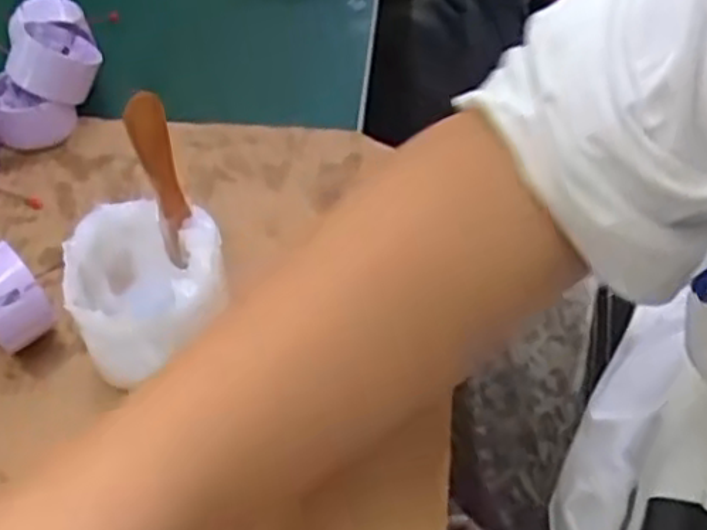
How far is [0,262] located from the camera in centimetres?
37.9

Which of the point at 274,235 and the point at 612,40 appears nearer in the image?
the point at 612,40

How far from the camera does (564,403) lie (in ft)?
1.793

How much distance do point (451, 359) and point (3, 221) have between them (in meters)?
0.254

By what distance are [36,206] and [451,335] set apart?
246mm

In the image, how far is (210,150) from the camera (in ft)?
1.564

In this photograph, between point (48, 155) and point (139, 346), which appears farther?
point (48, 155)

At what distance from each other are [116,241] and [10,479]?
0.373 ft

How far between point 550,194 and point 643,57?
2.24 inches

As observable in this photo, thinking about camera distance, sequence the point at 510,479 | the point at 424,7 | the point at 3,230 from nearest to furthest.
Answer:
the point at 3,230 → the point at 510,479 → the point at 424,7

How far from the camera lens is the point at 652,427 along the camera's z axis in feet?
1.553

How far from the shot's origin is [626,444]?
1.542ft

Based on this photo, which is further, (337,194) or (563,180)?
(337,194)

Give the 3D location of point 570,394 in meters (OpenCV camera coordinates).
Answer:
(0.131, 0.079, 0.548)

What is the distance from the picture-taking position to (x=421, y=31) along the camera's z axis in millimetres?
825

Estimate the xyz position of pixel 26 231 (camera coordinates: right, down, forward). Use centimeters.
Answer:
(-17.1, -1.7, 44.7)

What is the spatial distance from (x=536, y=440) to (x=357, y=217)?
1.016 feet

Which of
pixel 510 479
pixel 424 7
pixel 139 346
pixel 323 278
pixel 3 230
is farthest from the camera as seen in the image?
pixel 424 7

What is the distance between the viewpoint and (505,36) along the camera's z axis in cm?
87.8

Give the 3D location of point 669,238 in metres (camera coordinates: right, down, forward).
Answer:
(0.115, -0.010, 0.335)

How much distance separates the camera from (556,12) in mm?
327

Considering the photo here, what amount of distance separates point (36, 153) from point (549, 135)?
0.294 meters

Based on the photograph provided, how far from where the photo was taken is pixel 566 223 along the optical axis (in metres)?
0.334
